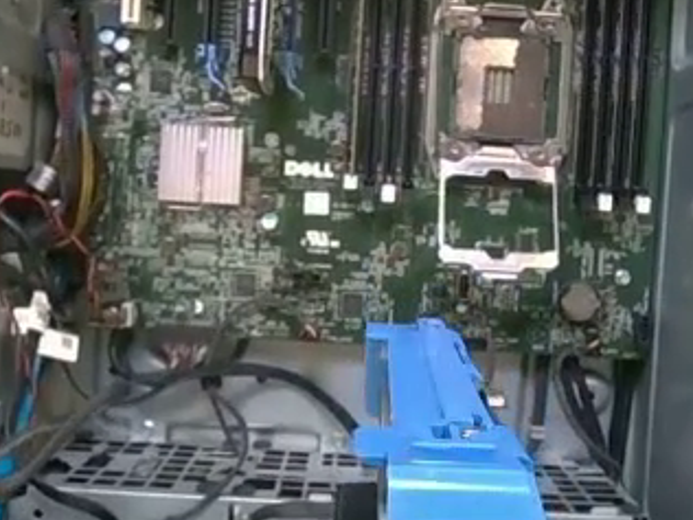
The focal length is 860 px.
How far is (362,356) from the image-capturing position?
1.577 ft

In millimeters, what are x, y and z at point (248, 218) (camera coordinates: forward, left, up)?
(467, 52, 23)

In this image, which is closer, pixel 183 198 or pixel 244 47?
pixel 244 47

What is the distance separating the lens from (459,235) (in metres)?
0.47

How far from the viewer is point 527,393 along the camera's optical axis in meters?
0.49

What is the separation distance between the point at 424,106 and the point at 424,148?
2.2 centimetres

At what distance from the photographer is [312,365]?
48.1cm

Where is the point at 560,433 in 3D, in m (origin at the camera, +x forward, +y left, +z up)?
(0.490, -0.123, -0.099)

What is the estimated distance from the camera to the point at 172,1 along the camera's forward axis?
45.2 centimetres

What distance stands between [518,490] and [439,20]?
0.39m

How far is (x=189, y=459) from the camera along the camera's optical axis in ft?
1.49

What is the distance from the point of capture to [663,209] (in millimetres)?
459

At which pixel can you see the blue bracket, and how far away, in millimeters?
(444, 483), 109 millimeters

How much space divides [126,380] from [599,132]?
11.48 inches

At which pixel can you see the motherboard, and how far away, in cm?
[347, 110], 46.3 cm

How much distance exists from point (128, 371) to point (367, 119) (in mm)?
189

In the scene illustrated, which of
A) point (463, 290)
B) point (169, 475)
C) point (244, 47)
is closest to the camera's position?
point (244, 47)

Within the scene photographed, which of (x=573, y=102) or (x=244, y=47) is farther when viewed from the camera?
(x=573, y=102)

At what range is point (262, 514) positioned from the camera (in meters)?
0.38
